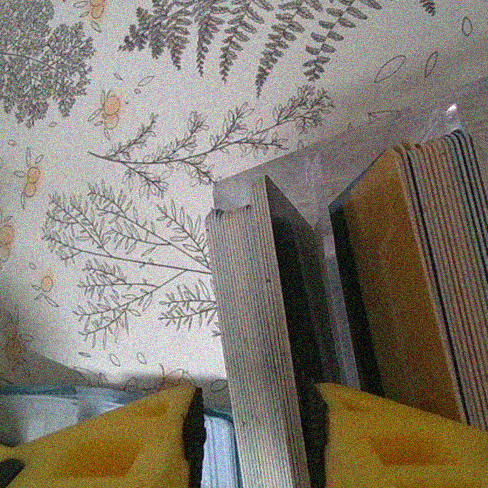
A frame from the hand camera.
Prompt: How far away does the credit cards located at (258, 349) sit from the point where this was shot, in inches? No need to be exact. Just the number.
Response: 4

